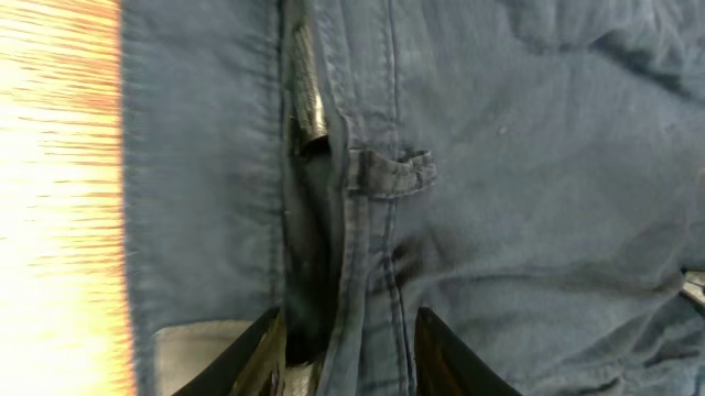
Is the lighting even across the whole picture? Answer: No, the left edge is very bright and washed out while the fabric is much darker.
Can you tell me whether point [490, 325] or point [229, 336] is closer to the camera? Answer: point [229, 336]
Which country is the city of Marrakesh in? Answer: Marrakesh is in Morocco.
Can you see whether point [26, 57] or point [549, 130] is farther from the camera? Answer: point [549, 130]
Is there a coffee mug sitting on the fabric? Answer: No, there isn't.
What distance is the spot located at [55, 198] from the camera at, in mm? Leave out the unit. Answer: 89
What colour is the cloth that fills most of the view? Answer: It is a dark bluish grey.
